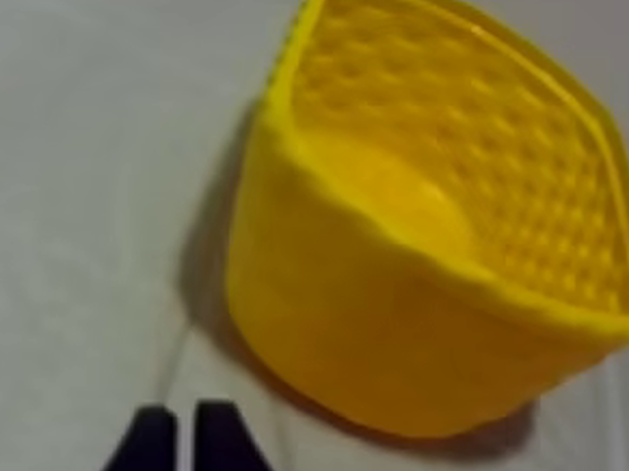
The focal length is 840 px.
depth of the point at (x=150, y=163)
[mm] approximately 406 millimeters
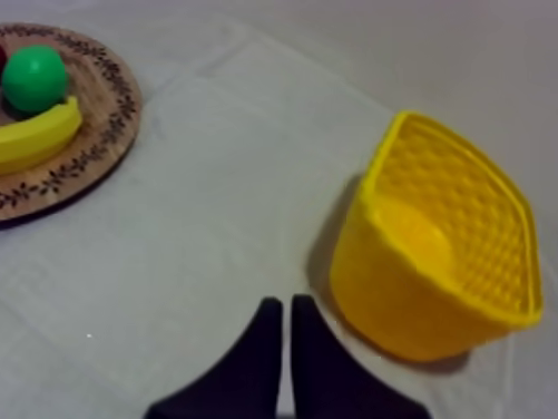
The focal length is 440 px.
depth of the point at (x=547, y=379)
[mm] approximately 393 millimeters
